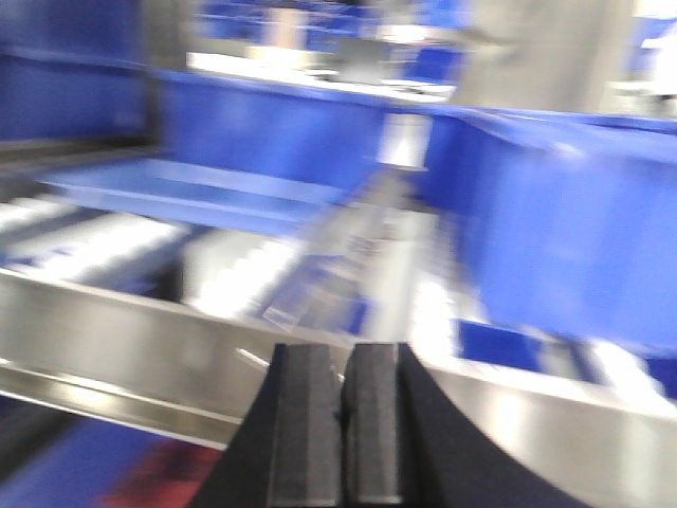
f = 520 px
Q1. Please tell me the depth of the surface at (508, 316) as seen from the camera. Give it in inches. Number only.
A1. 18.3

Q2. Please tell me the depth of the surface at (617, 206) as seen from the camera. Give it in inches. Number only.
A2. 16.7

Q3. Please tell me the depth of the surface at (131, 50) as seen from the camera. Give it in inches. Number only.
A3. 35.6

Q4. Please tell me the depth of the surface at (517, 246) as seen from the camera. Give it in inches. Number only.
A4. 17.5

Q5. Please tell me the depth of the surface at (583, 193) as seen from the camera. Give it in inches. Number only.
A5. 16.7

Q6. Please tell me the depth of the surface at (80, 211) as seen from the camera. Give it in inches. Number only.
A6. 25.8

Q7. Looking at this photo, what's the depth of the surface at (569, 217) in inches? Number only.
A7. 16.9

